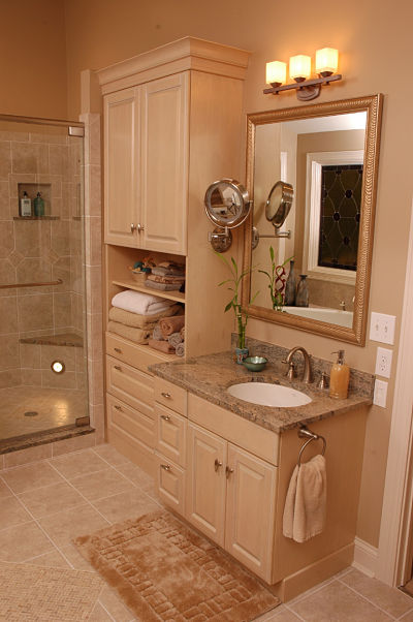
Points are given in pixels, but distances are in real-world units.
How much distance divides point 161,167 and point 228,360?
1.09m

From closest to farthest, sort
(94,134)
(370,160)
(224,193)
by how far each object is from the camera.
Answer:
(370,160), (224,193), (94,134)

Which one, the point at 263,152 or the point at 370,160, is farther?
the point at 263,152

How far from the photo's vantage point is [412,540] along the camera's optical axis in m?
2.57

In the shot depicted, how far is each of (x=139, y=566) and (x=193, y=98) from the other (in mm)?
2235

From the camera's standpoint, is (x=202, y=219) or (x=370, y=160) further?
(x=202, y=219)

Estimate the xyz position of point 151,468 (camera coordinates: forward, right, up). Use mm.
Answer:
(3486, -334, -951)

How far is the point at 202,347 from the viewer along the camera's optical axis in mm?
3158

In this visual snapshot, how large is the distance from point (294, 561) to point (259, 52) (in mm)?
2406

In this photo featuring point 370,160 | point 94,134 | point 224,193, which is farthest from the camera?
point 94,134

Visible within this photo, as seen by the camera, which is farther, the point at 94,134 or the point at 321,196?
the point at 94,134

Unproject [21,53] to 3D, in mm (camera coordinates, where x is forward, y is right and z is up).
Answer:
(4441, -1426, 1983)

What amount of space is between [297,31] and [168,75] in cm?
68

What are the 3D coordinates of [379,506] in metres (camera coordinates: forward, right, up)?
(2.58, 0.77, -0.87)

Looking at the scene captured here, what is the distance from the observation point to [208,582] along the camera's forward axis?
2531 millimetres

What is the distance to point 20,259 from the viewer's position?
3.64 m

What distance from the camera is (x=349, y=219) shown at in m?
2.54

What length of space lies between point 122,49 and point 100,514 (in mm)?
2944

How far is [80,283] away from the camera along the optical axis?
3826mm

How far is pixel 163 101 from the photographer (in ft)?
9.88

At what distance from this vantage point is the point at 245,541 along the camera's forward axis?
250 cm

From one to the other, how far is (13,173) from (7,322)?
3.11ft

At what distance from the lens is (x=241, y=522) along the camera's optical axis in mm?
2510
